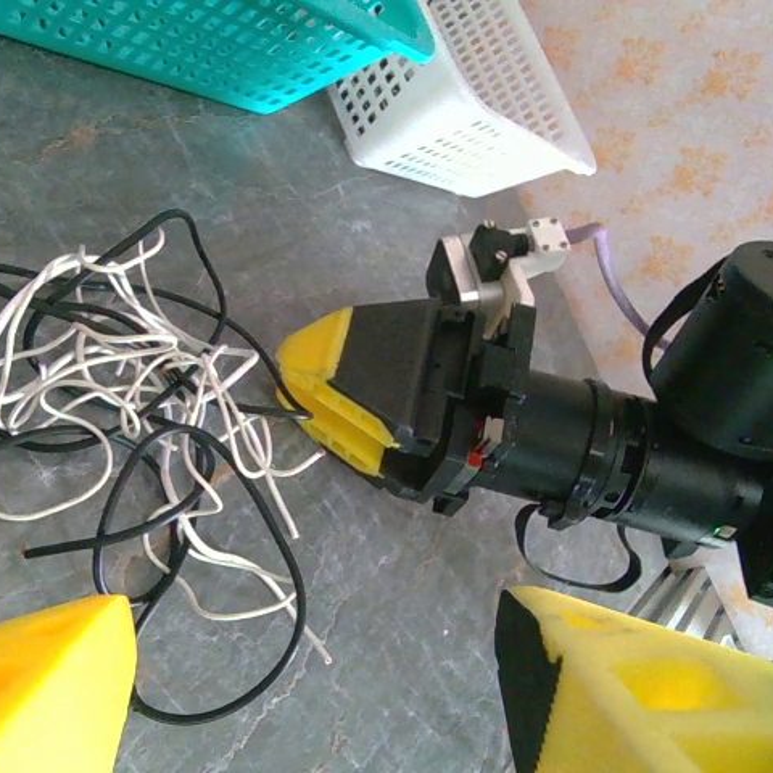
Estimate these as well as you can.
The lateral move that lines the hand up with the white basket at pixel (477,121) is 9.9cm right.
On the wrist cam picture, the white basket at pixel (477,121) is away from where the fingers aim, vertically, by 5.1cm up.
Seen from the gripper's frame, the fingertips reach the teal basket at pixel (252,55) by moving 3.4cm left, 8.5cm up and 29.6cm forward.
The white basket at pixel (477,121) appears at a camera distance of 39.0cm.
